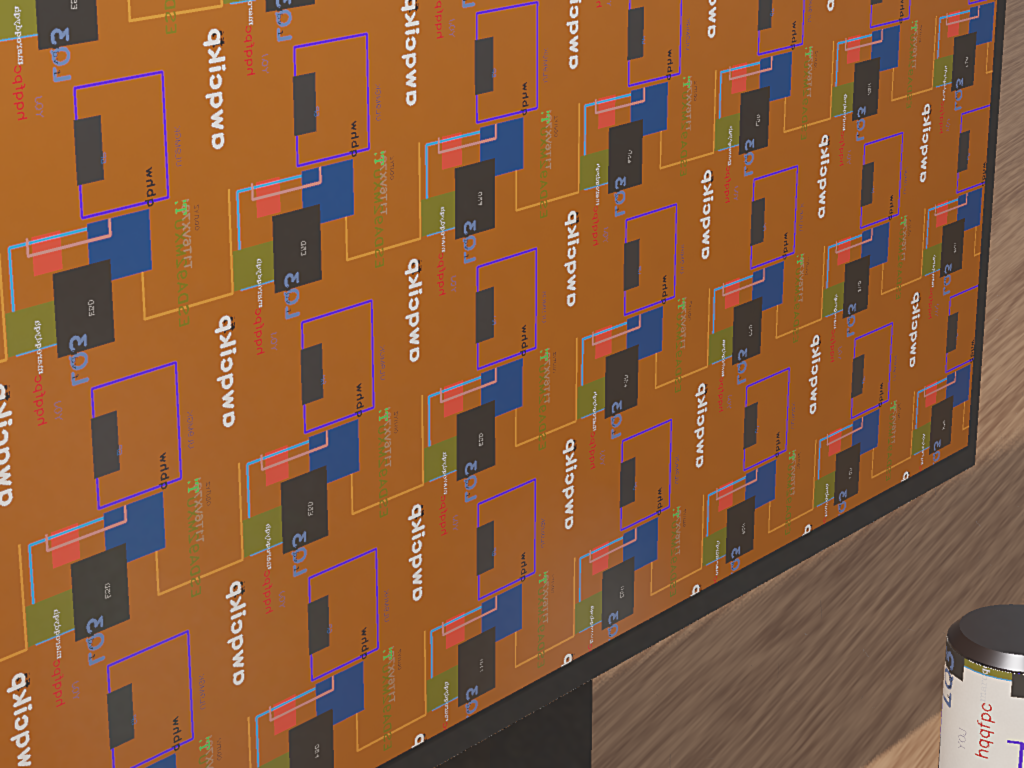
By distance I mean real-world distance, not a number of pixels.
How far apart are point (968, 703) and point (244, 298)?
333 millimetres

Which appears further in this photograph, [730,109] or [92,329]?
[730,109]

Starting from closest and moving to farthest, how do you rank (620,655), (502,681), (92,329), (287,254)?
(92,329) < (287,254) < (502,681) < (620,655)

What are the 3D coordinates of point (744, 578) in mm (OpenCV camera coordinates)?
(83, 70, 820)

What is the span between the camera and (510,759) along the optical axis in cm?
74.3

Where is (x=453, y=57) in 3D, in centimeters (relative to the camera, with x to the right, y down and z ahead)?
(-1.6, -9.1, 63.6)

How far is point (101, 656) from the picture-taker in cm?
57.4

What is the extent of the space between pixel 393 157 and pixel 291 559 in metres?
0.113

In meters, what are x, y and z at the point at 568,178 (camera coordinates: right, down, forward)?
(0.017, -0.062, 0.689)

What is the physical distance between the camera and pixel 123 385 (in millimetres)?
562

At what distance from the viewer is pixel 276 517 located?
0.615m

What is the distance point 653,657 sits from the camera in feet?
3.604

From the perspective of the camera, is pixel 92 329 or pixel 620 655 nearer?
pixel 92 329

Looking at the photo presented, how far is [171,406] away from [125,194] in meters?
0.058

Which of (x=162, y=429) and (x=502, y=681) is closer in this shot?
(x=162, y=429)

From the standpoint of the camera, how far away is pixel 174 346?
573 mm

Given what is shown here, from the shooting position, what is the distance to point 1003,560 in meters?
1.216

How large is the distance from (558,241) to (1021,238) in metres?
1.257

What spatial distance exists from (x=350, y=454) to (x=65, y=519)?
0.336 feet

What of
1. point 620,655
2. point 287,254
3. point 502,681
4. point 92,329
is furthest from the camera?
point 620,655

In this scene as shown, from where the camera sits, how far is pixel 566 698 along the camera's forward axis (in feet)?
2.499

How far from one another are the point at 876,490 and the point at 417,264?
0.306 m

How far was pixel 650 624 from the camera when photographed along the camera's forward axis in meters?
0.776
